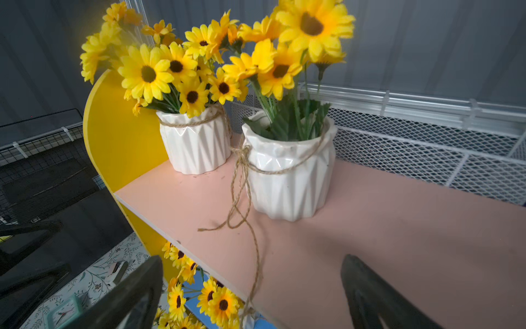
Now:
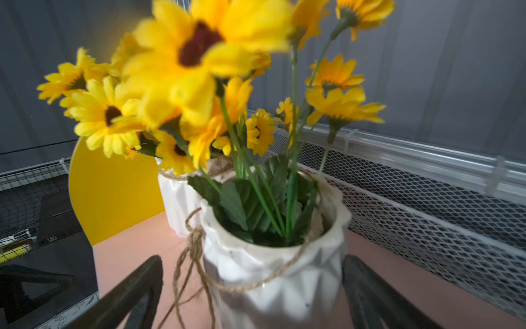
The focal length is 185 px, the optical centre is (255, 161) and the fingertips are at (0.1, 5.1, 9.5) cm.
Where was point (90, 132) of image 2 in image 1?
[133, 85]
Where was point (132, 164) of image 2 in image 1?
[135, 121]
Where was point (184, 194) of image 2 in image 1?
[188, 139]
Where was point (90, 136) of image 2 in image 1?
[134, 88]
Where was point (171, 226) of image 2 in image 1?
[177, 169]
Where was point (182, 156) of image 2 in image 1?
[192, 104]
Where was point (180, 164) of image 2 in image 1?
[192, 109]
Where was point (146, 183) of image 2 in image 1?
[146, 139]
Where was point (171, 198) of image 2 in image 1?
[178, 143]
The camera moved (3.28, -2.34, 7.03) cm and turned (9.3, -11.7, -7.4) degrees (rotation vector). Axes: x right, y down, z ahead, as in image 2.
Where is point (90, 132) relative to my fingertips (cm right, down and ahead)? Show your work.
In image 1: (133, 85)
Lens distortion: small
Corrected for the turn = (133, 85) rotated by (-9.3, 11.7, 7.4) degrees = (193, 113)
Parallax in x = 193 - 90 = 103 px
Pixels from centre = 193 - 255 = -62 px
Depth = (focal length * move right - pixels from centre * move ahead) / parallax = (185 * 3.28 - (-62) * 7.03) / 103 = (606.8 - (-435.86)) / 103 = 1042.66 / 103 = 10.1 cm
Right of the camera = (x - centre x) * depth / focal length = (90 - 255) * 10.1 / 185 = -9.0 cm
Down from the camera = (y - centre y) * depth / focal length = (132 - 161) * 10.1 / 185 = -1.6 cm
Offset = (right, down, depth) - fingertips = (-9.0, -1.6, 10.1) - (0.1, 5.1, 9.5) = (-9.1, -6.7, 0.6) cm
Is that point where the fingertips would close? no
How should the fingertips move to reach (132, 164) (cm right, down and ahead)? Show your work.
In image 1: (135, 121)
Lens distortion: small
Corrected for the turn = (135, 121) rotated by (-9.3, 11.7, 7.4) degrees = (189, 143)
Parallax in x = 189 - 132 = 57 px
Pixels from centre = 189 - 255 = -66 px
Depth = (focal length * move right - pixels from centre * move ahead) / parallax = (185 * 3.28 - (-66) * 7.03) / 57 = (606.8 - (-463.98)) / 57 = 1070.78 / 57 = 18.8 cm
Right of the camera = (x - centre x) * depth / focal length = (132 - 255) * 18.8 / 185 = -12.5 cm
Down from the camera = (y - centre y) * depth / focal length = (164 - 161) * 18.8 / 185 = 0.3 cm
Offset = (right, down, depth) - fingertips = (-12.5, 0.3, 18.8) - (0.1, 5.1, 9.5) = (-12.6, -4.8, 9.3) cm
Is that point where the fingertips would close? no
